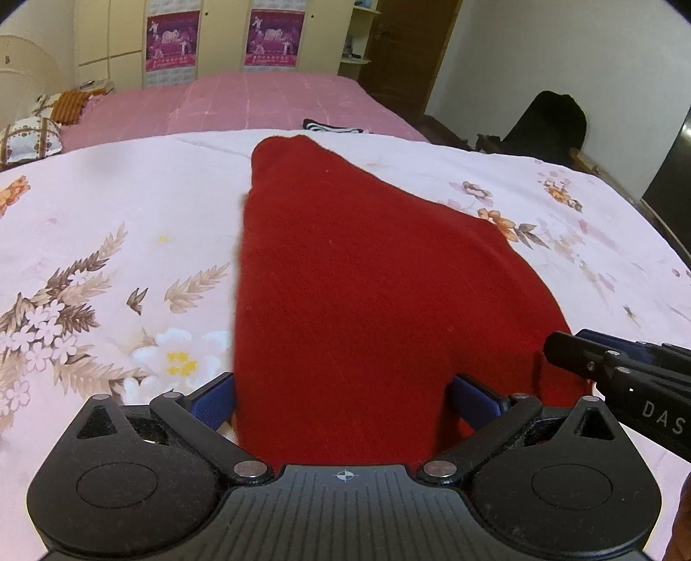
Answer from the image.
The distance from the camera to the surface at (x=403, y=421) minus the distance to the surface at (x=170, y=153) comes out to -0.19 m.
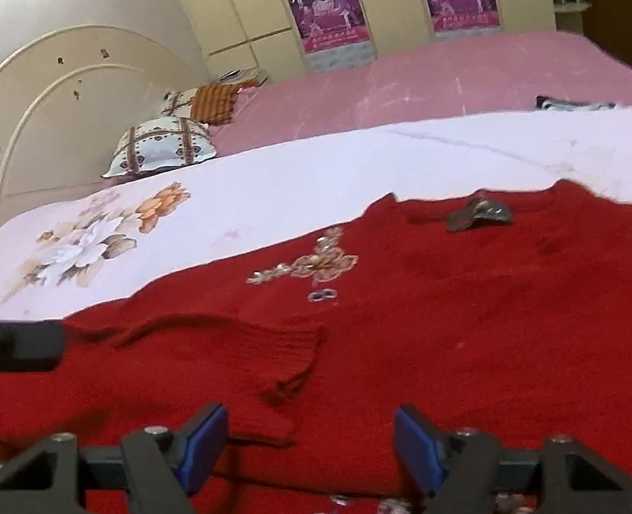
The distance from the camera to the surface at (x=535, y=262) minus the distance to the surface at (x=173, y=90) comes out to -1.73 m.
